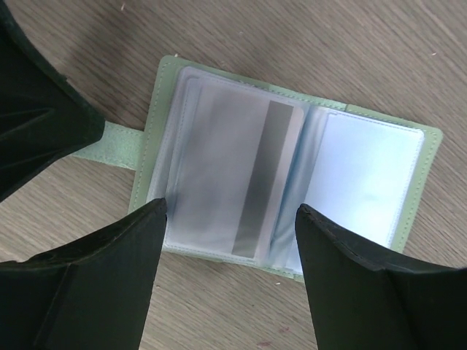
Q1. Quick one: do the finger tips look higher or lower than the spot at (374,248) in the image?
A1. In the image, the finger tips appear higher than the spot at (374,248).

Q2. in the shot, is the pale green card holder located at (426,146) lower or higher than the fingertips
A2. The pale green card holder located at (426,146) is higher in the shot.

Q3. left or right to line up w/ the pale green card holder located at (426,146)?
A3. With the gripper as reference, the pale green card holder located at (426,146) sits to the right.

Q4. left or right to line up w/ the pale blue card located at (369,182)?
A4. With the gripper as reference, the pale blue card located at (369,182) sits to the right.

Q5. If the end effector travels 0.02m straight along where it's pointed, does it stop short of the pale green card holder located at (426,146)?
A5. Yes.

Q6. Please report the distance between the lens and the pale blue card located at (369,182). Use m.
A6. The estimated depth of the pale blue card located at (369,182) from the camera is 0.167m.

